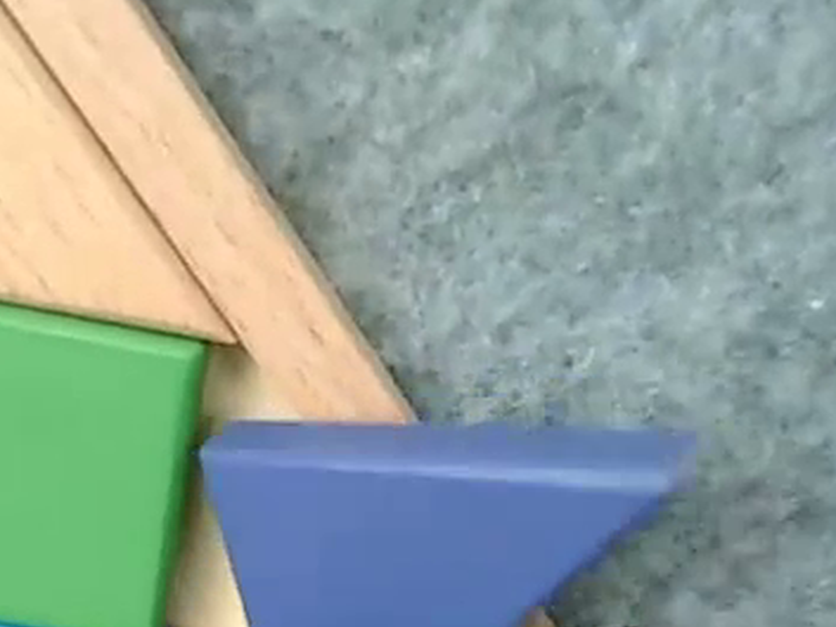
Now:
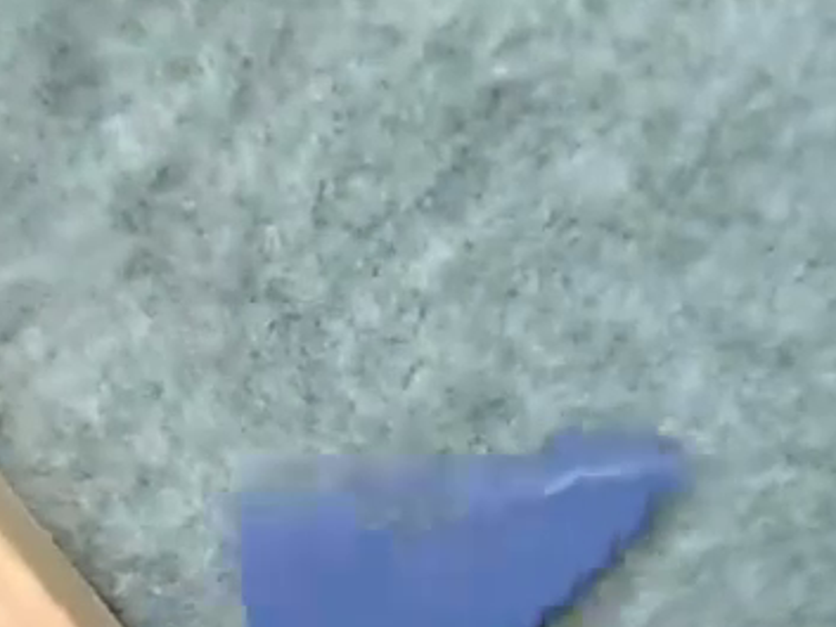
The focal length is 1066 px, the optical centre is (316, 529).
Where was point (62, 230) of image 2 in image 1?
out of view
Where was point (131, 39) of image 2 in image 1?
out of view
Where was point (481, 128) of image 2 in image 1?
out of view
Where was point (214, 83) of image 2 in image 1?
out of view
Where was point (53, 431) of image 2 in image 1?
out of view
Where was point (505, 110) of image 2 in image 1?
out of view
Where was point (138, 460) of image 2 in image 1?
out of view
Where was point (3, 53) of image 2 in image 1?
out of view
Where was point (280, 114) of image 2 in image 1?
out of view
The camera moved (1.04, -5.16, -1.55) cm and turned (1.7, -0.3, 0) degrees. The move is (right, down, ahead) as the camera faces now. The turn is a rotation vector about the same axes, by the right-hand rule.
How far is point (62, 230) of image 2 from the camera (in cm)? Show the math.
Same point in image 1: out of view, so can't triangulate
Estimated depth ≈ 10.5 cm
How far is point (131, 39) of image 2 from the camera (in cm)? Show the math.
Same point in image 1: out of view, so can't triangulate
Estimated depth ≈ 9.8 cm
